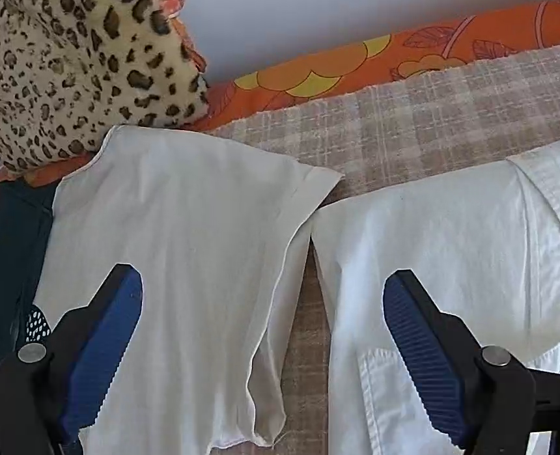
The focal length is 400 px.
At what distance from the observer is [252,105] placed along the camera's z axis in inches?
13.97

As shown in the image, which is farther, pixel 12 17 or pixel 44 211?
pixel 44 211

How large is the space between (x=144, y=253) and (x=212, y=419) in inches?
5.76

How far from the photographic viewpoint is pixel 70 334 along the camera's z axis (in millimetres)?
78

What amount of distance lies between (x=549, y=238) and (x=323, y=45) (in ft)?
1.102

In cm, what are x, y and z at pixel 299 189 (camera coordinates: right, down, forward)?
(1.3, -2.5, 26.5)

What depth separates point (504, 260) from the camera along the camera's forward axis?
0.161 m

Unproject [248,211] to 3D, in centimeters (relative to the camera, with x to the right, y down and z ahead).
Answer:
(-2.3, -1.2, 28.9)

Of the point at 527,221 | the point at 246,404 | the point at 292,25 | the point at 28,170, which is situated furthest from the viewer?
the point at 28,170

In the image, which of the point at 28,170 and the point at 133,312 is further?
the point at 28,170

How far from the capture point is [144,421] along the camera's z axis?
0.239 meters

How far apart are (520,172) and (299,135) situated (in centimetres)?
17.4

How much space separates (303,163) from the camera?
0.959 ft

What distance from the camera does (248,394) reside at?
212 mm

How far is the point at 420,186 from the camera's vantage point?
20.6 centimetres

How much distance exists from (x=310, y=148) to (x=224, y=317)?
13.9 centimetres

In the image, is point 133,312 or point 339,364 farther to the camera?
point 339,364

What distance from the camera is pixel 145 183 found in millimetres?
349

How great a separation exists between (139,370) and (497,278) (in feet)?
0.758

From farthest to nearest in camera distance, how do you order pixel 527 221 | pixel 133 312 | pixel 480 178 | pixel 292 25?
1. pixel 292 25
2. pixel 480 178
3. pixel 527 221
4. pixel 133 312

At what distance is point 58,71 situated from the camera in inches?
13.92

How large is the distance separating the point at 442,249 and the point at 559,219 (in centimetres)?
6.1

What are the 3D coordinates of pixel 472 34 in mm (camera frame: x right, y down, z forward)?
(174, -163, 296)
